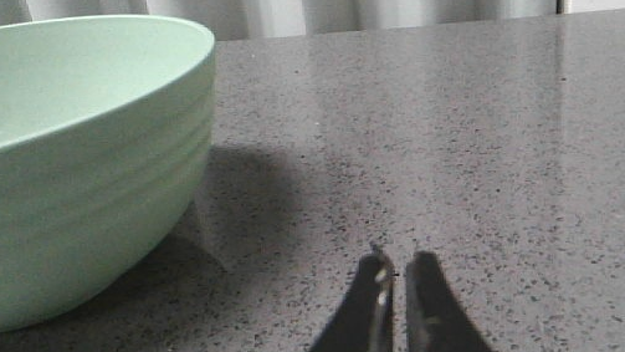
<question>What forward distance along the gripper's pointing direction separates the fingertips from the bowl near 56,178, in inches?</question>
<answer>3.0 inches</answer>
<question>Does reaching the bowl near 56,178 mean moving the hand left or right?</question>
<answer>left</answer>
